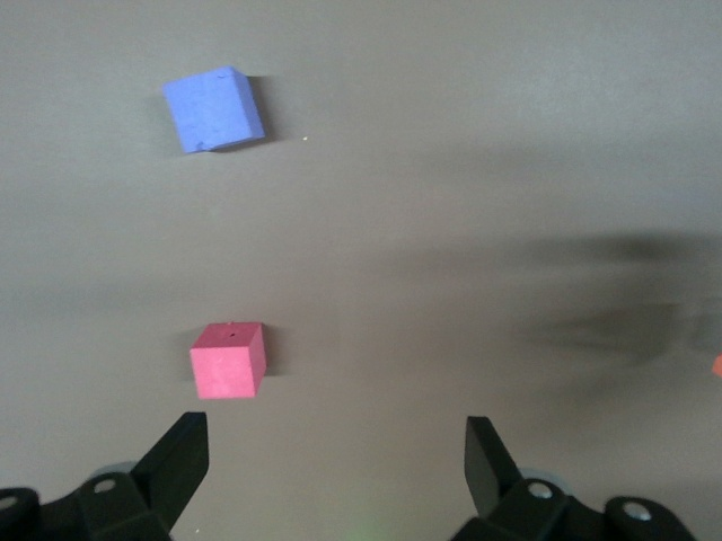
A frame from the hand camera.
What is the distance between the camera and the point at (161, 156), in mm? Number only.
436
What depth does the camera see the point at (190, 468) at, in mm? Number only.
136
Do you have the red-pink cube in sight?
Yep.
